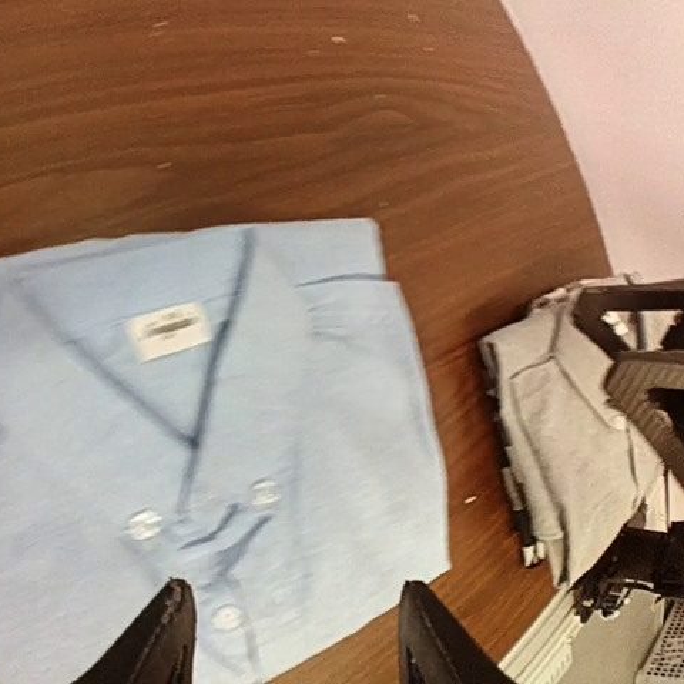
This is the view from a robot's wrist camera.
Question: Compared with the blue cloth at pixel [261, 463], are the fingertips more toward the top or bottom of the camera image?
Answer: Bottom.

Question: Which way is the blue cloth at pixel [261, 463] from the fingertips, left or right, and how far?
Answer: 1.6 cm left.

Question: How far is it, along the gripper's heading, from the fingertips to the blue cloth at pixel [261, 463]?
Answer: 11.8 cm.

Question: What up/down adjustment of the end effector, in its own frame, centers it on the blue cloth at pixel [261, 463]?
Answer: 5.0 cm down.

